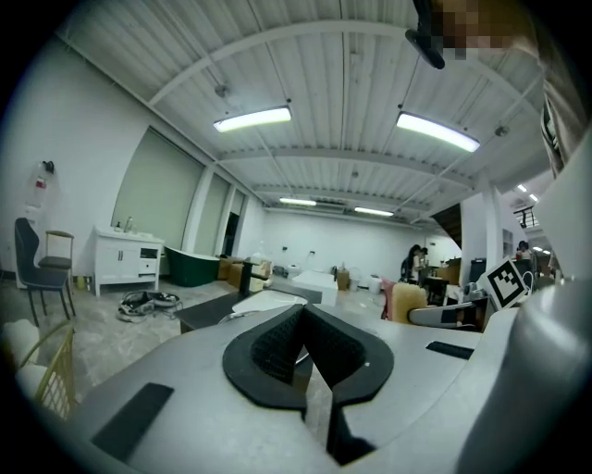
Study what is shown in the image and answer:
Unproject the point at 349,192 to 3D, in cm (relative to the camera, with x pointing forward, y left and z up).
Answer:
(399.6, -144.9, 132.7)

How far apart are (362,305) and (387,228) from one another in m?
3.151

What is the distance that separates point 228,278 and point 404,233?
19.641ft

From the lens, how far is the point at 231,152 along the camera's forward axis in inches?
113.56

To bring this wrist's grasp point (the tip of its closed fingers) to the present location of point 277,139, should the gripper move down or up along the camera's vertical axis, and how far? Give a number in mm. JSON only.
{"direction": "up", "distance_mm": 1911}

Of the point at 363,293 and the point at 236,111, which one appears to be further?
the point at 363,293

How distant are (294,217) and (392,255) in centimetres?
408.2

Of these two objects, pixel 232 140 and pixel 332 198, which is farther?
pixel 332 198

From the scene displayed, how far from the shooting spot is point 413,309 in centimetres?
17.8

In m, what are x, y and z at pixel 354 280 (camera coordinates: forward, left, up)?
(4.747, -1.934, -1.611)

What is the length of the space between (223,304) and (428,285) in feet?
12.780

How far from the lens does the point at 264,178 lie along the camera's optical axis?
13.191ft

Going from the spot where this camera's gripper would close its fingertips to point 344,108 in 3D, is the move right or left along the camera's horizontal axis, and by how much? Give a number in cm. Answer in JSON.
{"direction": "right", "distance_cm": 59.6}

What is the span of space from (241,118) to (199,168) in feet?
6.844

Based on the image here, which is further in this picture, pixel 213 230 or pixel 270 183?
pixel 270 183

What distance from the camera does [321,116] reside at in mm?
1711

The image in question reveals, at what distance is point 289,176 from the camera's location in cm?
370.6

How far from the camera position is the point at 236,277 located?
2943 mm

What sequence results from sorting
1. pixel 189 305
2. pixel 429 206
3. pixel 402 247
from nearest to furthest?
pixel 189 305 < pixel 429 206 < pixel 402 247

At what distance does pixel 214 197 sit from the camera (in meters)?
3.476

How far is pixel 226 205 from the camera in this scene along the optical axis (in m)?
3.895

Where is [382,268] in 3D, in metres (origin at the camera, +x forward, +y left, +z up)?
(4.705, -3.012, -1.210)

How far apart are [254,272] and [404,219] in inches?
225.29

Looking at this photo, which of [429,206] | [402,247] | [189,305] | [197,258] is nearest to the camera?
[189,305]

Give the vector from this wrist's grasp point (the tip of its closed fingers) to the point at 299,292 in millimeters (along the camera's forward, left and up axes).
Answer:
(879, 20, -357)

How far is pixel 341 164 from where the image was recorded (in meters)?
2.811

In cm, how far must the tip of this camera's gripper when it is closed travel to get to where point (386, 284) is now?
207.5
